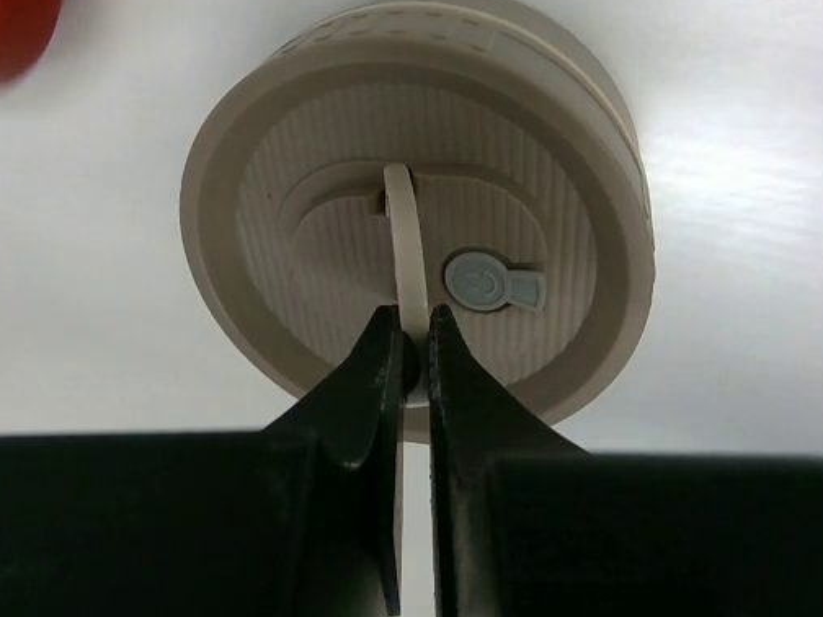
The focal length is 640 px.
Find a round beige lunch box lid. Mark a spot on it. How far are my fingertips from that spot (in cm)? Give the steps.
Where the fingertips would meet: at (415, 323), depth: about 14.9 cm
Round beige lunch box lid: at (459, 85), depth: about 13.2 cm
Ahead = object depth - fingertip depth = 13.2 - 14.9 = -1.7 cm
Right of the fingertips: about 0.9 cm
Down from the fingertips: about -5.1 cm
Straight-line distance = sqrt(ahead^2 + right^2 + down^2) = sqrt((-1.7)^2 + 0.9^2 + (-5.1)^2) = 5.5 cm
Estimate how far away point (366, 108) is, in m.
0.138
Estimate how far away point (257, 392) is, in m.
0.280
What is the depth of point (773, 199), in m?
0.182
